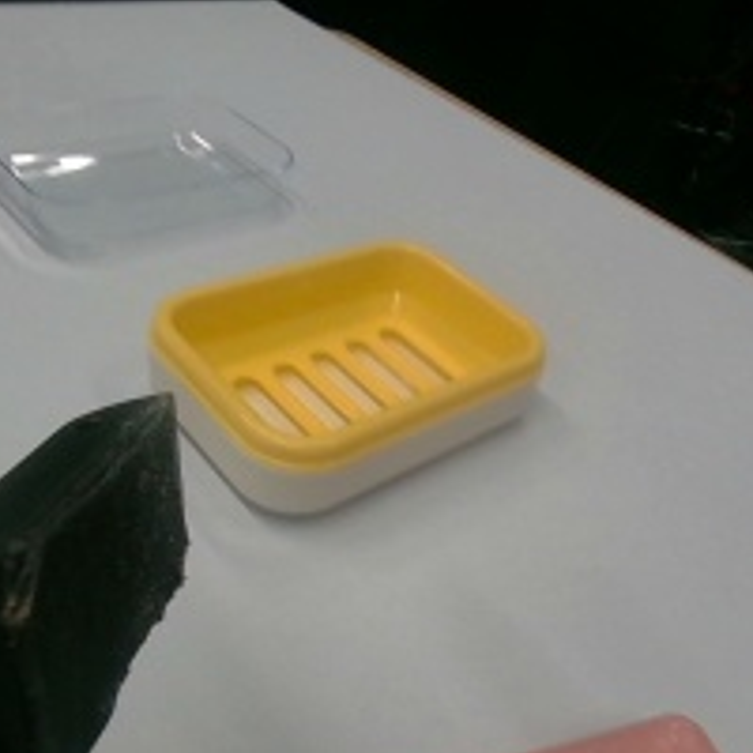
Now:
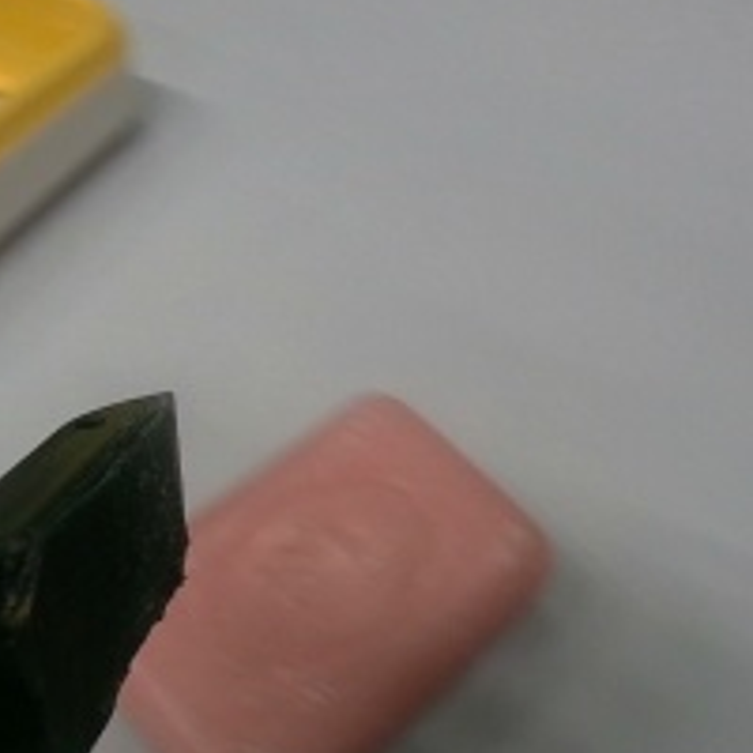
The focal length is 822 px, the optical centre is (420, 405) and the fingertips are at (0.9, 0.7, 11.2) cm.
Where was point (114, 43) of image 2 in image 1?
[537, 365]
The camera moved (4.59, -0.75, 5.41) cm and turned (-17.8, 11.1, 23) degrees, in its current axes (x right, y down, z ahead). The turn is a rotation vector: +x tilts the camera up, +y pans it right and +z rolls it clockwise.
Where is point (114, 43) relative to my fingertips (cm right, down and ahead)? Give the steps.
In image 1: (537, 365)
Lens distortion: small
Without the rotation = (537, 365) rotated by (17.8, -11.1, -23) degrees = (302, 90)
Shift in x = 302 - 114 = 188 px
Pixels from centre = 302 - 420 = -118 px
Depth = (focal length * move right - pixels from centre * move ahead) / shift = (822 * 4.59 - (-118) * 5.41) / 188 = (3772.98 - (-638.38)) / 188 = 4411.36 / 188 = 23.5 cm
Right of the camera ≈ -8.8 cm
Down from the camera ≈ -10.5 cm
Offset = (right, down, depth) - fingertips = (-8.8, -10.5, 23.5) - (0.9, 0.7, 11.2) = (-9.7, -11.2, 12.3) cm
Between the fingers? no
